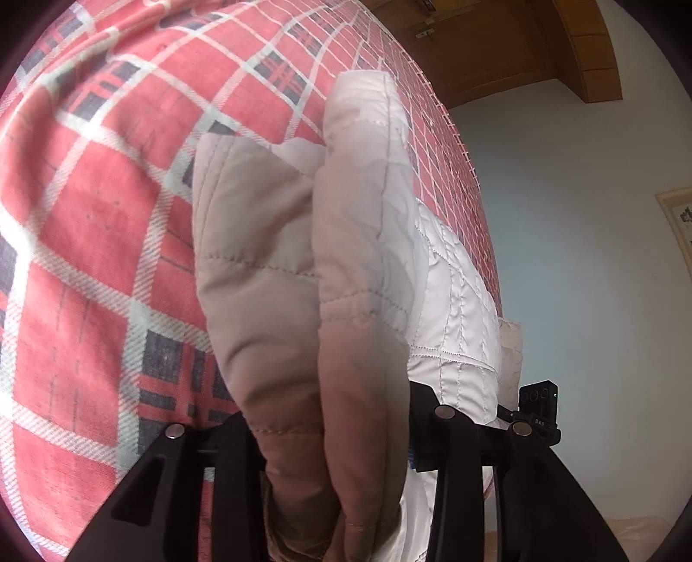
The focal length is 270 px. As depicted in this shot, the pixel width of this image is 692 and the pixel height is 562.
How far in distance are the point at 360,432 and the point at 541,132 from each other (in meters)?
2.310

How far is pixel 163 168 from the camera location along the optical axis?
6.8 centimetres

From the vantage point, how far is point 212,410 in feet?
0.256

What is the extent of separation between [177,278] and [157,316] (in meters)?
0.014

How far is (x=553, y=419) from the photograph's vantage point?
34.8 centimetres

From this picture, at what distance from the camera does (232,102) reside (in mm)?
94

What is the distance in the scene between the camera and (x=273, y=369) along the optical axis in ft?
0.226

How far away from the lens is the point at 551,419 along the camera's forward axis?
13.78 inches

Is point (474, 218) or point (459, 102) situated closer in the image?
point (474, 218)

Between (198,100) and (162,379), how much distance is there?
0.365 ft

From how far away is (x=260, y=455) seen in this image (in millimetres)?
67

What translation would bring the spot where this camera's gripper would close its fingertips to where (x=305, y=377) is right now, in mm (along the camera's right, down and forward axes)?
(-11, -11, -59)

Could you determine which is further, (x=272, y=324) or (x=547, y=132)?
(x=547, y=132)

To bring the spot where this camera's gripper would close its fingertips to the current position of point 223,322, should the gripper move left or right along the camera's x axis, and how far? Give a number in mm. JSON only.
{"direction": "left", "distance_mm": 34}

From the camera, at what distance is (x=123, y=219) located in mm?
56

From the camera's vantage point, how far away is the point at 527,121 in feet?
4.679

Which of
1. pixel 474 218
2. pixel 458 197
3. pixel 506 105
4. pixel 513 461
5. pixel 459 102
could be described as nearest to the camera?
pixel 513 461

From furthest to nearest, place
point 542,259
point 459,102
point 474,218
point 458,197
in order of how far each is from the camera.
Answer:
1. point 459,102
2. point 542,259
3. point 474,218
4. point 458,197

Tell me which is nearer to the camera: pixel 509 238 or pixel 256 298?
pixel 256 298

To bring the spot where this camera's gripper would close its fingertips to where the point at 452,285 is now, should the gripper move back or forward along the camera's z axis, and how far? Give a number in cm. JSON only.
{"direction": "forward", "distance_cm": 3.8}

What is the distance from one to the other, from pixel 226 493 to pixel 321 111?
0.209 meters

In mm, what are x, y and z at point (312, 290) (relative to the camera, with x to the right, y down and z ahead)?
(-10, -1, 80)

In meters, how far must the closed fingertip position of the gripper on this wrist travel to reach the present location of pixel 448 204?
0.352

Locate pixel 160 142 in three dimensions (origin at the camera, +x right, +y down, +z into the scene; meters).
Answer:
(-0.067, -0.055, 0.066)

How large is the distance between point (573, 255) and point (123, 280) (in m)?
1.535

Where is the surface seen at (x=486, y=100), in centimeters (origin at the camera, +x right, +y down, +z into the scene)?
(136.7, -188.8, 180.5)
